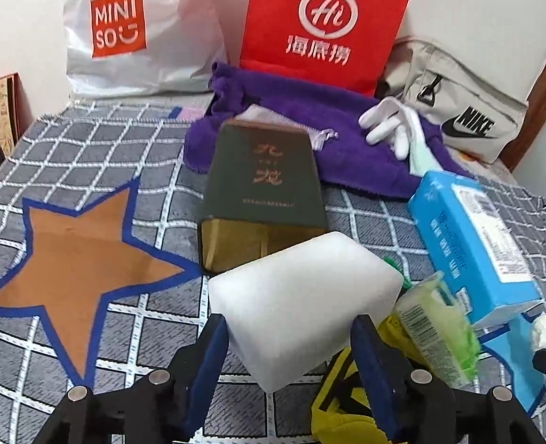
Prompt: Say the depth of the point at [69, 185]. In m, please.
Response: 0.233 m

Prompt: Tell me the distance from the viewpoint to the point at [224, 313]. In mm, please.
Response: 113 mm

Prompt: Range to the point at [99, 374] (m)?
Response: 0.136 m

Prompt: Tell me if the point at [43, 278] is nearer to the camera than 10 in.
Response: yes

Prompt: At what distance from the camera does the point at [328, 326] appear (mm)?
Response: 108 mm

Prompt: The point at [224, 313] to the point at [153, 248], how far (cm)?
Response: 11.8 cm

